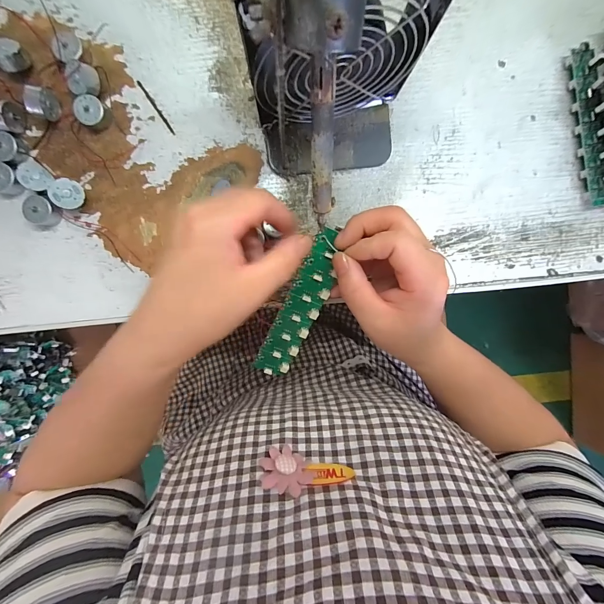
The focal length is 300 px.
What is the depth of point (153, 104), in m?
0.26
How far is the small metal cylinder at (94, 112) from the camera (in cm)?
25.5
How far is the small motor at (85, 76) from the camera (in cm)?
25.1
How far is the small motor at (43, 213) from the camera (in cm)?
26.0
